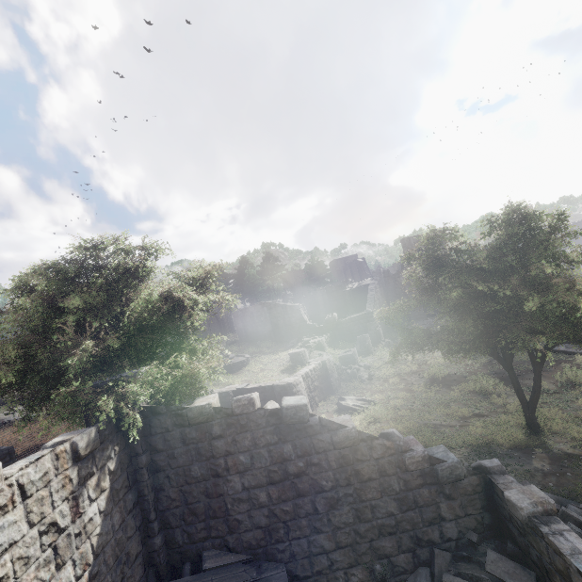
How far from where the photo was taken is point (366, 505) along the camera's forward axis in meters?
7.79

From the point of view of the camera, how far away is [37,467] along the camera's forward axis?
5.26 m

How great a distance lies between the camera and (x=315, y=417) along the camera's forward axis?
7954 mm

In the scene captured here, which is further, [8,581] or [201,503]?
[201,503]

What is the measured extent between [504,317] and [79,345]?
14.4 meters

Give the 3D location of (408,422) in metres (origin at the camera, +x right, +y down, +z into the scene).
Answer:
(5.98, 6.72, 15.38)

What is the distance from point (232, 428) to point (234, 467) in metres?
0.97

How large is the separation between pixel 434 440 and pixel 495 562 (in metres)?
6.55

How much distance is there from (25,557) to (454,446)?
13770 millimetres

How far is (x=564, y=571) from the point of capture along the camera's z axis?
18.9ft

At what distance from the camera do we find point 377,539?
304 inches

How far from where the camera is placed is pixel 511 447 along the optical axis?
39.2 ft

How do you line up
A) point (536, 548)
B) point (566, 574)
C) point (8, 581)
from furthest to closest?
point (536, 548), point (566, 574), point (8, 581)

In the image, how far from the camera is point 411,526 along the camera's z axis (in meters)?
7.75

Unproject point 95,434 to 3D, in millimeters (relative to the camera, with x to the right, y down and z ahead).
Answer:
(-4228, 3127, 6581)

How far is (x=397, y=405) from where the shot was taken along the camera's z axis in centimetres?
1809

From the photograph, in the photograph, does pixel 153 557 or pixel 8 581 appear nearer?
pixel 8 581

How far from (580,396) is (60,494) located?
21294mm

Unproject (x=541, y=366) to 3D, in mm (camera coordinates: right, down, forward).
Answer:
(10754, 3285, 12935)

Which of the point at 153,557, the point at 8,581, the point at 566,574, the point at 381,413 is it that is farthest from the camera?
the point at 381,413

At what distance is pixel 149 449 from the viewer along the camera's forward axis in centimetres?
799

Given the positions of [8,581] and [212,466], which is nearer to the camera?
[8,581]

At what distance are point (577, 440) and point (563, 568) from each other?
8782mm
